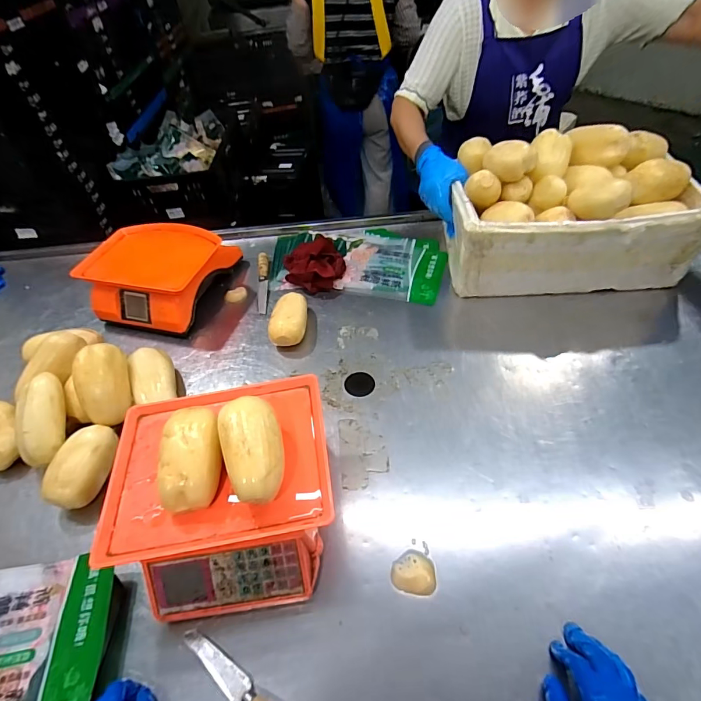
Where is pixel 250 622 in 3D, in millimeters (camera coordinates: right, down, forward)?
(-135, 366, 559)

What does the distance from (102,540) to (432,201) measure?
0.896 metres

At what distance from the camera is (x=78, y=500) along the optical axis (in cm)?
66.3

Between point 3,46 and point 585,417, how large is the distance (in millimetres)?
1787

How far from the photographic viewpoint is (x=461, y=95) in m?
1.105

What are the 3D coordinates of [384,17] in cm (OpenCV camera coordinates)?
(14.8, -144.6, 180.4)

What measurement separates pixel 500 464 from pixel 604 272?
0.498m

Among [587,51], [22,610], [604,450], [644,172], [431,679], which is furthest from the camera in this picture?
[587,51]

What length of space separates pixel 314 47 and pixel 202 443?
1.964 m

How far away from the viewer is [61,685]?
496 millimetres

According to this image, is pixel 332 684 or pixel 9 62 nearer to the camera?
pixel 332 684

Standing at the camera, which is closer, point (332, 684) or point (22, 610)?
point (332, 684)

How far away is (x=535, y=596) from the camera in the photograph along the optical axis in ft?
1.818

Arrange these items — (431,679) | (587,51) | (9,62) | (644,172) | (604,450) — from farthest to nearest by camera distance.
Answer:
(9,62), (587,51), (644,172), (604,450), (431,679)

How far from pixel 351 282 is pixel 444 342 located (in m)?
0.278

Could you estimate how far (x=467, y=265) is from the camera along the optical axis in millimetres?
880

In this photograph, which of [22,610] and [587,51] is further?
[587,51]

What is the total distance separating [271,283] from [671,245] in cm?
86.6

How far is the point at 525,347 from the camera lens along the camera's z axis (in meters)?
0.890

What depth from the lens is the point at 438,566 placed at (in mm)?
582

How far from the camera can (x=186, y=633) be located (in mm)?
553

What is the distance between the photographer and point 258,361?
879mm

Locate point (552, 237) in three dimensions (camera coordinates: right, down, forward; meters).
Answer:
(0.395, -0.222, 0.812)
